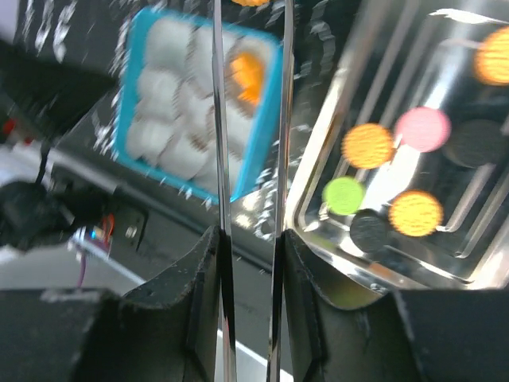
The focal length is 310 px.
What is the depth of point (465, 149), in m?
0.298
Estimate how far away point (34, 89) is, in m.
0.206
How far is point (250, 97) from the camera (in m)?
0.351
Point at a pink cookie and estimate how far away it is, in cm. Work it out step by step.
Pixel: (423, 127)
Endpoints: (401, 116), (446, 139)
Span in pixels = sqrt((446 - 401)**2 + (139 - 116)**2) = 51 px
Real span ~ 5.0 cm
Depth = focal length * real span / span in pixels = 310 * 5.0 / 51 = 30.4 cm
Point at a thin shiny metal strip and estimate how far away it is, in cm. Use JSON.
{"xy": [227, 270], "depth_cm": 12.5}
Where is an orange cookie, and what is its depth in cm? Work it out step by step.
Pixel: (416, 212)
Endpoints: (406, 234), (426, 193)
Span in pixels = sqrt((426 - 406)**2 + (234 - 193)**2) = 46 px
Real span ~ 4.8 cm
Depth = focal length * real span / span in pixels = 310 * 4.8 / 46 = 32.3 cm
